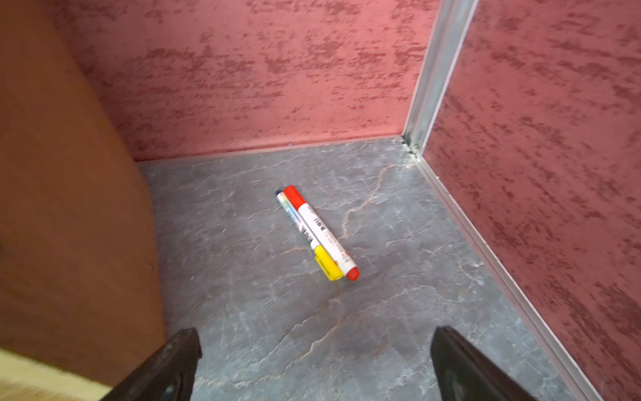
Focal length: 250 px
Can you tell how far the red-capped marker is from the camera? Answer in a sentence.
From the lens, the red-capped marker is about 11.4in away.
